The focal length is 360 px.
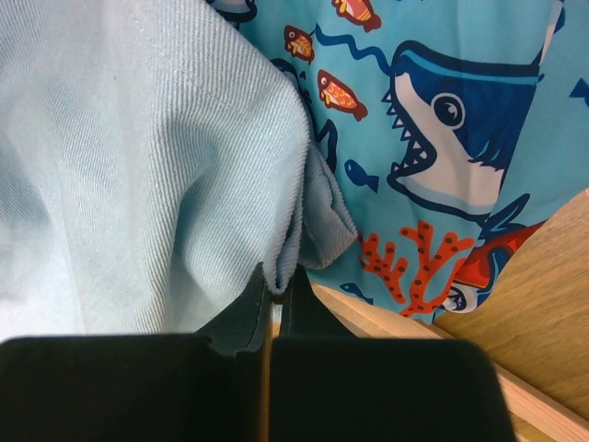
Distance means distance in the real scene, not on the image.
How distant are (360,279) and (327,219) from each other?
3.0cm

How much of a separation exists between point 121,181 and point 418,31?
127mm

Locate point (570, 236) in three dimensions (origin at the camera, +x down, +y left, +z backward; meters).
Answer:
(0.006, -0.114, -0.150)

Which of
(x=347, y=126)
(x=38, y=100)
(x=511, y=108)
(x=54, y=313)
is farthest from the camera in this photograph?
(x=54, y=313)

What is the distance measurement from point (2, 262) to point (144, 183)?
214mm

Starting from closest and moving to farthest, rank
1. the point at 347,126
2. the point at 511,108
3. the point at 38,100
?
the point at 511,108 → the point at 347,126 → the point at 38,100

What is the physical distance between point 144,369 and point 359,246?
0.104 meters

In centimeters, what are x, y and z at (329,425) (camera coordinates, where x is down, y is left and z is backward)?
(1.6, -0.3, -2.9)

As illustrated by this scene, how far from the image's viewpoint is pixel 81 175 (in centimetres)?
16.1

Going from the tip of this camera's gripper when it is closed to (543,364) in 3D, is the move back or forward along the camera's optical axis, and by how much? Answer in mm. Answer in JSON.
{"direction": "forward", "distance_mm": 22}

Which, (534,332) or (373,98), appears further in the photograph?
(534,332)

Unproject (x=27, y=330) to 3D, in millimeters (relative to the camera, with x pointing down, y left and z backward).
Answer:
(91, 228, -302)

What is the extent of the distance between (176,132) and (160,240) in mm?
43

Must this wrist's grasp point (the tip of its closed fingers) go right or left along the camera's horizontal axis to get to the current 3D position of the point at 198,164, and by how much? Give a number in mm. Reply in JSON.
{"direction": "left", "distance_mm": 30}

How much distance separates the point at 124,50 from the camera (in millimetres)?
127

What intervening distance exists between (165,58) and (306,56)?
47 millimetres

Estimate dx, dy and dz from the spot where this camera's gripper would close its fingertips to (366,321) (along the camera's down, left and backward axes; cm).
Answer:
(2.5, -3.8, -1.6)

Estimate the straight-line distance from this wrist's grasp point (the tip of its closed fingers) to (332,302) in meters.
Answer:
0.032

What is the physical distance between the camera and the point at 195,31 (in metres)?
0.112

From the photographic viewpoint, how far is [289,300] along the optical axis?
0.327ft

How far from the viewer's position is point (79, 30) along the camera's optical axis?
5.76 inches

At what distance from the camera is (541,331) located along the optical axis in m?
0.166

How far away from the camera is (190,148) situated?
0.415 feet

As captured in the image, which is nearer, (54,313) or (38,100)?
(38,100)

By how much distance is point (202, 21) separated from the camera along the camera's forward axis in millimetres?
111

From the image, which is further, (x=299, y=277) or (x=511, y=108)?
(x=299, y=277)

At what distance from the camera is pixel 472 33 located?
0.273 ft
